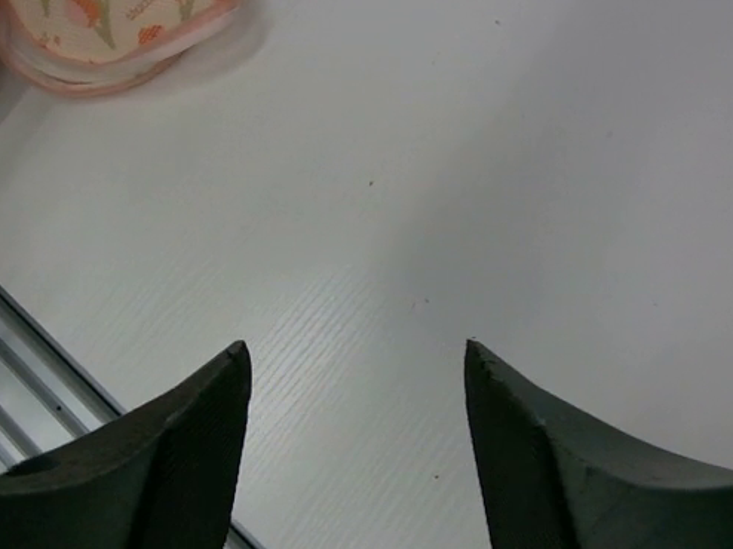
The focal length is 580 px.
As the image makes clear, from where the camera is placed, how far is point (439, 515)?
0.312m

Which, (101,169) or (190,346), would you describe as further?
(101,169)

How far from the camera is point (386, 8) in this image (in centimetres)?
39.4

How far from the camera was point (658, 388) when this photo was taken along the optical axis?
1.013ft

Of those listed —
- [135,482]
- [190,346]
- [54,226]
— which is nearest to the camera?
[135,482]

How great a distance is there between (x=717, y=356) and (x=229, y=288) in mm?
281

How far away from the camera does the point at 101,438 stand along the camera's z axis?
0.087 meters

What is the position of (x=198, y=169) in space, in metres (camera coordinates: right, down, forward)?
(-0.113, -0.071, 0.389)

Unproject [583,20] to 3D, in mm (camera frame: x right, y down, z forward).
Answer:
(138, -162, 365)

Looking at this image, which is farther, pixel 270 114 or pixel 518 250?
pixel 270 114

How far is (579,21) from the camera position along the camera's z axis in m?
0.365

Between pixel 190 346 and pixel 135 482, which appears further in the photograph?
pixel 190 346

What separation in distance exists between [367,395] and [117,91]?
0.931ft

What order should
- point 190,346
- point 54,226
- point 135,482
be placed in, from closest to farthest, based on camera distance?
point 135,482 → point 190,346 → point 54,226

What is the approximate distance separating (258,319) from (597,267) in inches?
7.92

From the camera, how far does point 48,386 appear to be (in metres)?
0.370

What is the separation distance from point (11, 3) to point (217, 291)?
257mm

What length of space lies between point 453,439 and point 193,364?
16.3 cm

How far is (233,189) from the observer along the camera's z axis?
381 millimetres

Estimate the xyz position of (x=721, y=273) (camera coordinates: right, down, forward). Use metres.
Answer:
(0.195, 0.000, 0.316)

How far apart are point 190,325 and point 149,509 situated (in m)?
0.296

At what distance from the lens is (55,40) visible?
398 mm

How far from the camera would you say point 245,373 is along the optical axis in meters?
0.144
